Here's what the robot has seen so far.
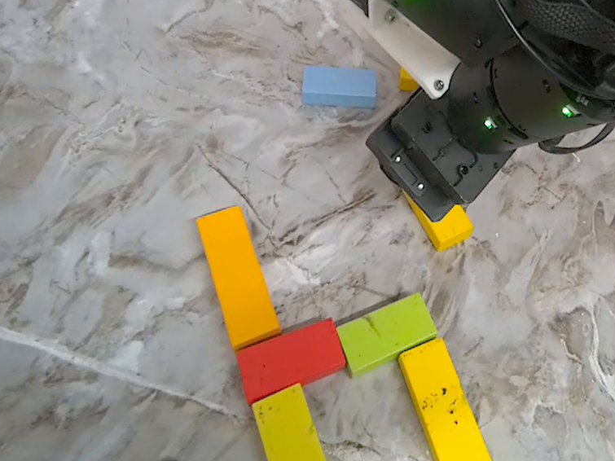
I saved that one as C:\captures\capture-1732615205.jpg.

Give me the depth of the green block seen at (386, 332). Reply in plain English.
The depth is 36.1 cm.
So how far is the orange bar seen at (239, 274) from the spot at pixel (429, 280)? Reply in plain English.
approx 12.8 cm
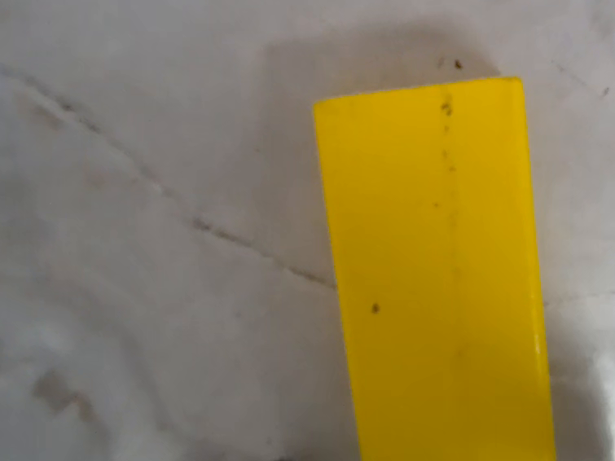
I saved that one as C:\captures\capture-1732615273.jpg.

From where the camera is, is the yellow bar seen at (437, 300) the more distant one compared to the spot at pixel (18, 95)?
No
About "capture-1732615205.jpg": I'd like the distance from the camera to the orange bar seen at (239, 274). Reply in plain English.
About 38.6 cm.
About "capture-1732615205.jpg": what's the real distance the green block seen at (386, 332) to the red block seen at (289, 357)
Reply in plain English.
Somewhere around 6.0 cm.
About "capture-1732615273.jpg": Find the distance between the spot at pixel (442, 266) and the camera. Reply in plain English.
Around 7.3 cm.
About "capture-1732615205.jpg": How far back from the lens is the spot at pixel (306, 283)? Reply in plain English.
I'd estimate 39.5 cm.
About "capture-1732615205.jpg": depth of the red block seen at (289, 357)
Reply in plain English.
The depth is 35.9 cm.
